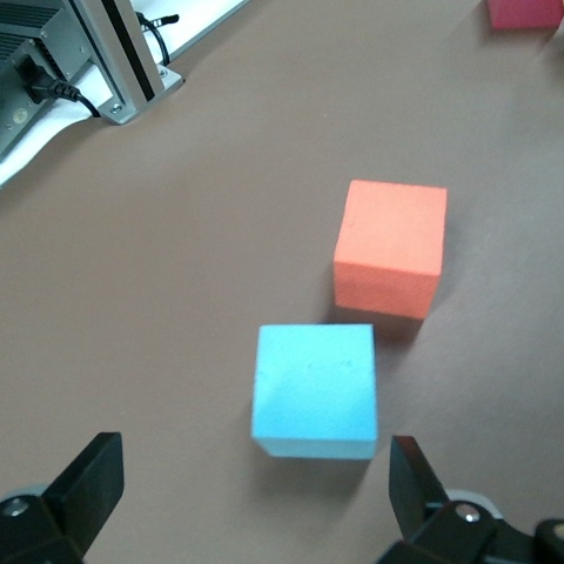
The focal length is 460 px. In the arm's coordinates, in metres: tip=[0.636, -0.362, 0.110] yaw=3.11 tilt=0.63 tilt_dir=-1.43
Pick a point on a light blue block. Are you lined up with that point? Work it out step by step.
Light blue block: at (314, 390)
Where the gripper would land, going straight down: (294, 494)
Error right in the image ≈ 0.019 m
Error up in the image ≈ 0.041 m
Image right, in the arm's axes = (cos(yaw), sin(yaw)) = (cos(3.11), sin(3.11)) = (-1.000, 0.032)
Image up, in the arm's axes = (-sin(yaw), cos(yaw)) = (-0.032, -1.000)
Move = error right * image right + error up * image up = 0.019 * (-1.000, 0.032) + 0.041 * (-0.032, -1.000) = (-0.020, -0.040) m
Goal = tip + move = (0.636, -0.362) + (-0.020, -0.040) = (0.616, -0.402) m
Distance to move = sqrt((-0.020)^2 + (-0.040)^2) = 0.045 m
Lined up (within 0.02 m)? 0.045 >= 0.02, so no
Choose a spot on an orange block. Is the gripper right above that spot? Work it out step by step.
Orange block: at (390, 246)
Where the gripper would land, going straight down: (294, 494)
Error right in the image ≈ 0.066 m
Error up in the image ≈ 0.124 m
Image right, in the arm's axes = (cos(yaw), sin(yaw)) = (cos(3.11), sin(3.11)) = (-1.000, 0.032)
Image up, in the arm's axes = (-sin(yaw), cos(yaw)) = (-0.032, -1.000)
Move = error right * image right + error up * image up = 0.066 * (-1.000, 0.032) + 0.124 * (-0.032, -1.000) = (-0.070, -0.122) m
Goal = tip + move = (0.636, -0.362) + (-0.070, -0.122) = (0.566, -0.484) m
Distance to move = sqrt((-0.070)^2 + (-0.122)^2) = 0.141 m
Lined up (within 0.02 m)? 0.141 >= 0.02, so no
